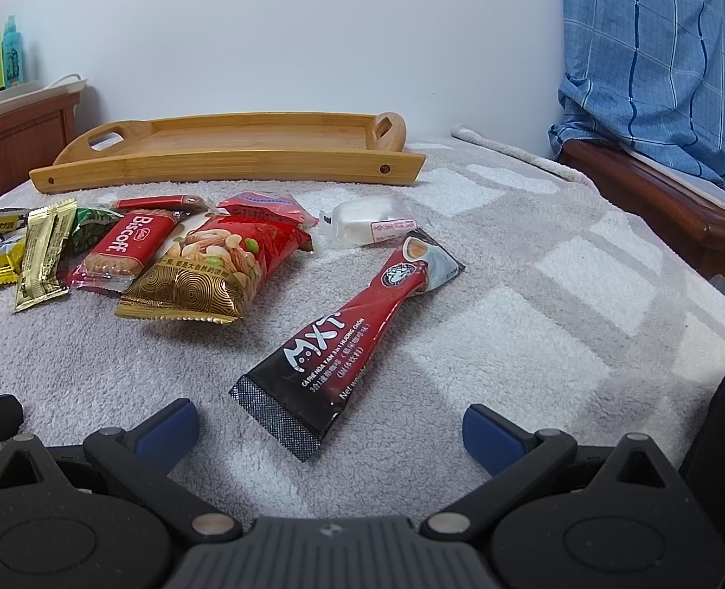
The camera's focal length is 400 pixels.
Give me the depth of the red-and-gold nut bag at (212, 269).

15.8 cm

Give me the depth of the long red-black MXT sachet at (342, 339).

15.7 cm

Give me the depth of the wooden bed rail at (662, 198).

41.3 cm

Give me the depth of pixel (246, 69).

65.0 cm

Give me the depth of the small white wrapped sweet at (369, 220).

22.8 cm

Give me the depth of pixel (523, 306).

20.8 cm

